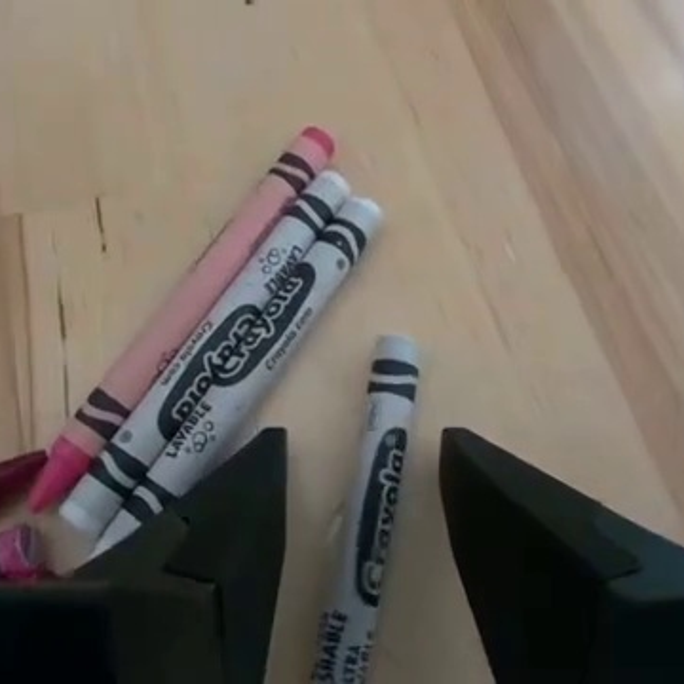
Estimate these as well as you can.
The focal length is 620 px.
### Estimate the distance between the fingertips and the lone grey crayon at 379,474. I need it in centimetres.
About 0.6 centimetres

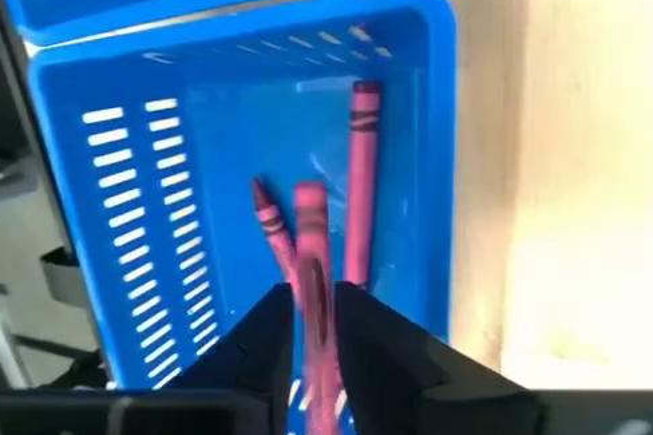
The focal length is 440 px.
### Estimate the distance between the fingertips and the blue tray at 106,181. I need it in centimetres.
About 7.7 centimetres

